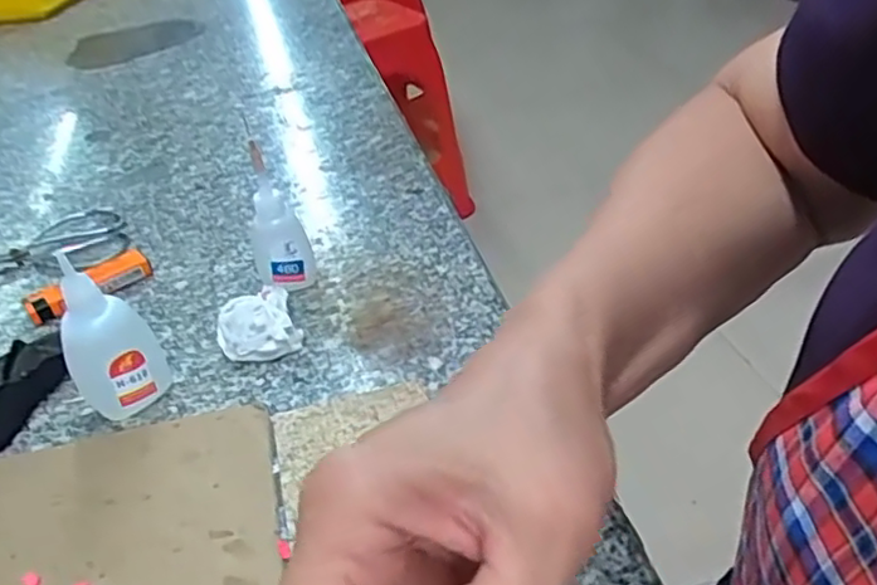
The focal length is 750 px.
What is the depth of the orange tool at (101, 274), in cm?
48.5
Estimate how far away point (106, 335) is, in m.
0.36
